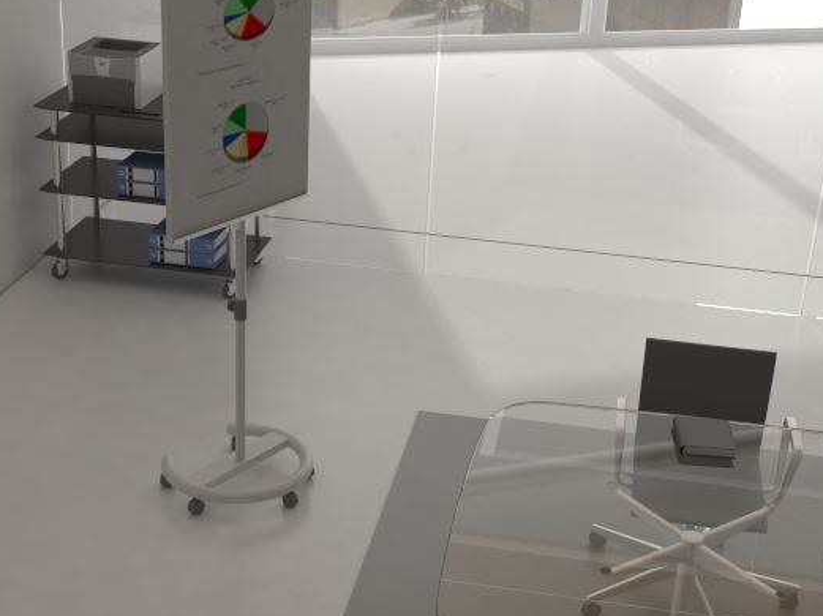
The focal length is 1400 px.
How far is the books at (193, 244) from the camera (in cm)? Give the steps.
Edges: (148, 241), (228, 232)
True size ≈ 38.9 cm
Size in pixels = √((228 - 148)² + (241 - 232)²) = 81 px
Distance from the camera = focal length × true size / size in pixels = 1400 × 38.9 / 81 = 672.3 cm
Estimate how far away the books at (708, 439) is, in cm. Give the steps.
Edges: (672, 436), (735, 439)
True size ≈ 18.4 cm
Size in pixels = √((735 - 672)² + (439 - 436)²) = 63 px
Distance from the camera = focal length × true size / size in pixels = 1400 × 18.4 / 63 = 408.9 cm
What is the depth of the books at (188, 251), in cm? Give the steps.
Edges: (148, 251), (229, 249)
True size ≈ 38.8 cm
Size in pixels = √((229 - 148)² + (251 - 249)²) = 81 px
Distance from the camera = focal length × true size / size in pixels = 1400 × 38.8 / 81 = 670.6 cm
